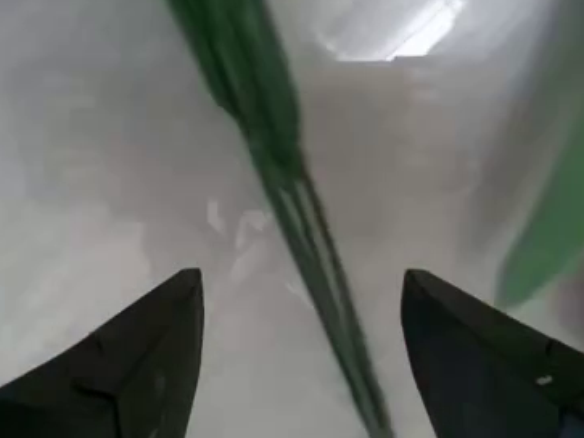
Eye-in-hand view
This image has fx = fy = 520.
[INFO] 3D distance between the spot at (451, 429) and the green stem seen at (282, 189): 0.06 metres
[INFO] the spot at (68, 214) depth: 0.11 metres
[INFO] the green stem seen at (282, 189) distance to camera: 0.11 metres
[INFO] camera depth of the spot at (386, 102): 0.11 metres
